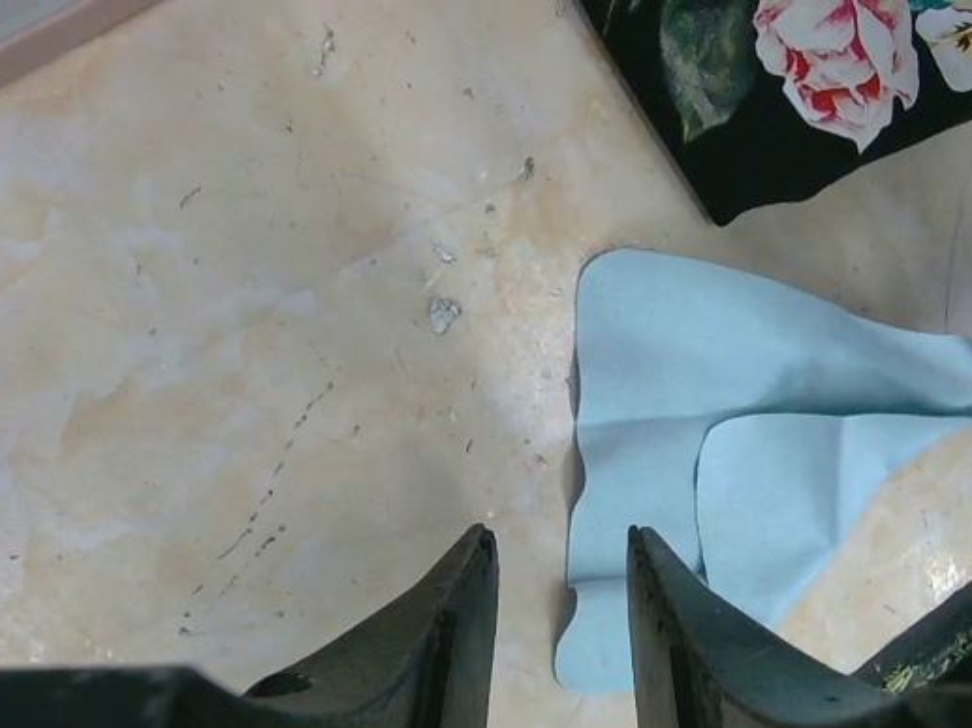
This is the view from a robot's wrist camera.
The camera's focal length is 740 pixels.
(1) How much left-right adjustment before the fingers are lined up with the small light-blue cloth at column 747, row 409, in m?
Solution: It's 0.054 meters right.
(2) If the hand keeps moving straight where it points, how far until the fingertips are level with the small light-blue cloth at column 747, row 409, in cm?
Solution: The small light-blue cloth at column 747, row 409: 6.7 centimeters.
